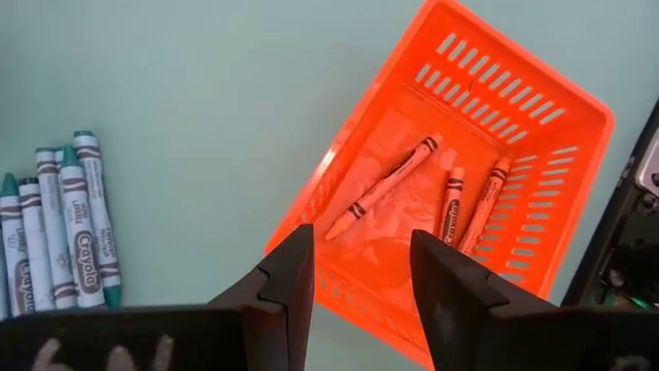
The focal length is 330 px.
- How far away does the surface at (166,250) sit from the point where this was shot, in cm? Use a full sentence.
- The camera is separated from the surface at (166,250) by 16.9 centimeters.
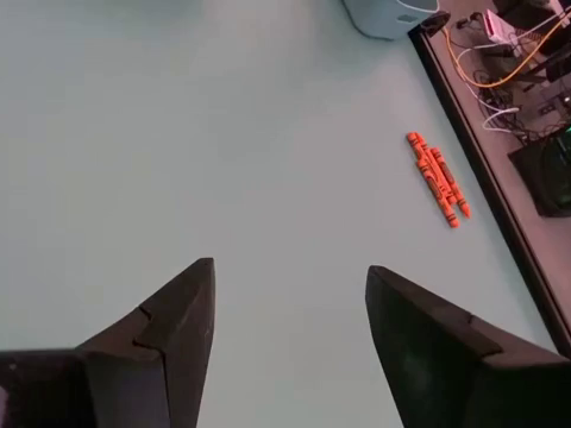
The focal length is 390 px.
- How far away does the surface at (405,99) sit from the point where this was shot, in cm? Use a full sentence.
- The camera is separated from the surface at (405,99) by 48.2 centimeters.
